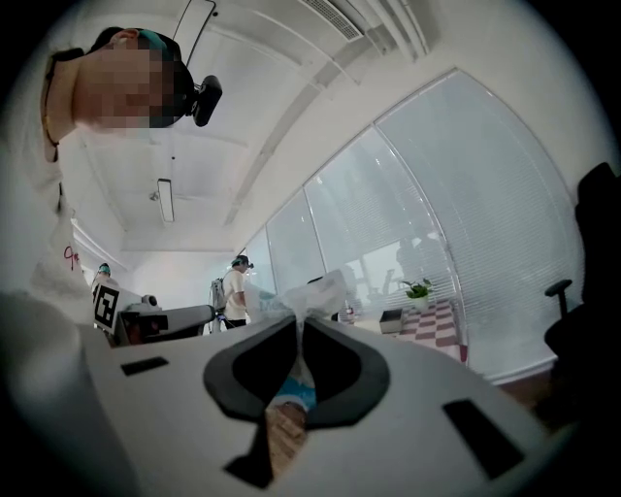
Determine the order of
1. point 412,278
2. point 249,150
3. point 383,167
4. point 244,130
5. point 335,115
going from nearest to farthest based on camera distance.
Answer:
1. point 412,278
2. point 383,167
3. point 335,115
4. point 244,130
5. point 249,150

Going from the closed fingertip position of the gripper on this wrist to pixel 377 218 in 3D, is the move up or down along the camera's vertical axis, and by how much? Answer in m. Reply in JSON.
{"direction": "up", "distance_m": 0.302}

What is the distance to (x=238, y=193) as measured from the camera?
10.201 feet

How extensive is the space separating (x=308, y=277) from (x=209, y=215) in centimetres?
326.1

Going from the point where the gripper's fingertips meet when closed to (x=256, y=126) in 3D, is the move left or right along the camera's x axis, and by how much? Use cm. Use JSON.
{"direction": "left", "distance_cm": 71.5}

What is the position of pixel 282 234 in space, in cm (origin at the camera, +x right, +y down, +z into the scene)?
(-30.6, -20.7, 219.3)

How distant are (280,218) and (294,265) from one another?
30.48 inches

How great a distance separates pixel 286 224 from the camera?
2.122 m

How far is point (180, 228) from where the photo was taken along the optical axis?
3.170 m

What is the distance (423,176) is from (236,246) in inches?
161.52

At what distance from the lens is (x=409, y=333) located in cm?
54.6

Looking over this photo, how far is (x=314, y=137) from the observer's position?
1658 mm

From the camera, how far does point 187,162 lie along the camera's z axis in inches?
75.56

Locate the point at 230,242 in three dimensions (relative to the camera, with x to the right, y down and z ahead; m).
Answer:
(-2.136, -0.175, 4.064)

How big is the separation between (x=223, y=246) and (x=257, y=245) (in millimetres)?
1719

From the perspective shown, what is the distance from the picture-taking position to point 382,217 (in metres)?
1.123

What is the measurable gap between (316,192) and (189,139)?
2154 mm

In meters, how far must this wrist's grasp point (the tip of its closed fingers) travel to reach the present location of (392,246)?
1.206

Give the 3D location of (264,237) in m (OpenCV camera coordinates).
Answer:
(-0.711, -0.198, 2.643)

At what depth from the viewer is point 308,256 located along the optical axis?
1.785 meters

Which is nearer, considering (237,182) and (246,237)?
(237,182)

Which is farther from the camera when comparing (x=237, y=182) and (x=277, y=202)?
(x=237, y=182)

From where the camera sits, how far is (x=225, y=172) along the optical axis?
245.1 centimetres

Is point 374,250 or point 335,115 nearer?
point 374,250

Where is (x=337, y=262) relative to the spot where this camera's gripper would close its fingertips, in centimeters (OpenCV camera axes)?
(35.8, 9.6, 137.4)

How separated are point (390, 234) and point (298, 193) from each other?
1306 millimetres

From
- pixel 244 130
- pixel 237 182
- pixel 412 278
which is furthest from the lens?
pixel 237 182
